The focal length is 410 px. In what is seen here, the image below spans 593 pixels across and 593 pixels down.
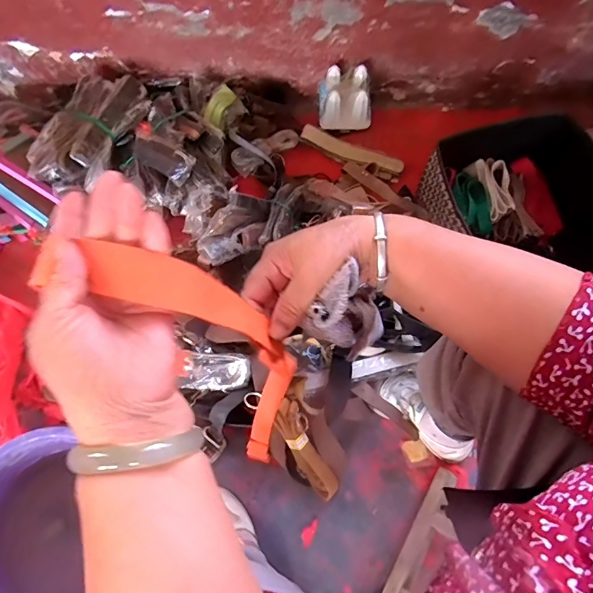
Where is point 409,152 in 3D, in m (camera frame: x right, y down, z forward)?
(0.281, -0.359, 1.034)

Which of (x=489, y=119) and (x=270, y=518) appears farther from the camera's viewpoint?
(x=489, y=119)

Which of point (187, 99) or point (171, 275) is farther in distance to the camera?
point (187, 99)

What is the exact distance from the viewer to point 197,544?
9.08 inches

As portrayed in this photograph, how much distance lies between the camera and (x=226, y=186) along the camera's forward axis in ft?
2.995

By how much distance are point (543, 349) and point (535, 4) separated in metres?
0.931

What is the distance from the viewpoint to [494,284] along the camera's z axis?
0.302m

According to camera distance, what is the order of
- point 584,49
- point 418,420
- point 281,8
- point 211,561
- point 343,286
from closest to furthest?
point 211,561 → point 343,286 → point 418,420 → point 281,8 → point 584,49

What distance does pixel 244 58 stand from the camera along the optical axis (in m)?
0.985

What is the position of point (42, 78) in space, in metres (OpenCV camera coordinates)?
(-0.640, -0.548, 1.043)

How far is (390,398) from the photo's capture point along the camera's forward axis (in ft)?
2.395

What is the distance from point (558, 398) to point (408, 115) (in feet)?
3.029

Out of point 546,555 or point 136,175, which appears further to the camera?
point 136,175

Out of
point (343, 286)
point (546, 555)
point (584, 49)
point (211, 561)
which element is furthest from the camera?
point (584, 49)

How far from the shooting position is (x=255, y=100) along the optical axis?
1.001m

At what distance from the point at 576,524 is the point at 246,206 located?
2.027 feet

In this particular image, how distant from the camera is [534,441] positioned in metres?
0.368

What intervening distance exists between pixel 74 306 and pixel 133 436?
0.263 feet

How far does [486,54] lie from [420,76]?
15.0 centimetres

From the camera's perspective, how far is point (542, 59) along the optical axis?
3.309 feet

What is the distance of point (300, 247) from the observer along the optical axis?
30.7 centimetres

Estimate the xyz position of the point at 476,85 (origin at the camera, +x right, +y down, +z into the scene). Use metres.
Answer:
(0.458, -0.536, 1.055)

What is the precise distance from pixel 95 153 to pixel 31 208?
0.552 ft
